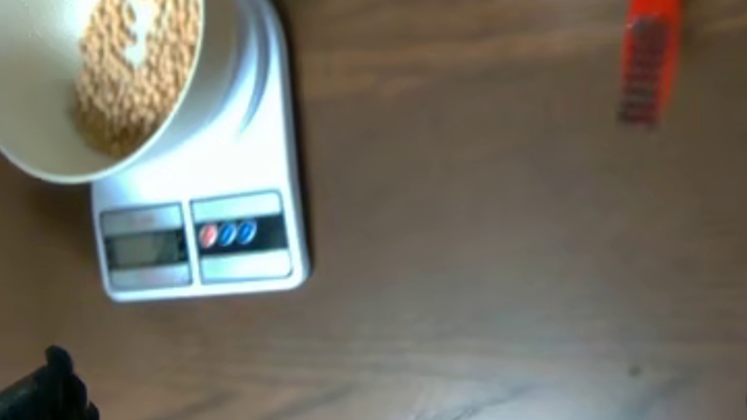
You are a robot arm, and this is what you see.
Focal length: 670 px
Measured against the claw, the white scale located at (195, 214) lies left.
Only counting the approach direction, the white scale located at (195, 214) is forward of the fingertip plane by 30.3 centimeters.
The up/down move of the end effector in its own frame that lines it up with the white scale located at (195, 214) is 14.6 centimeters down.
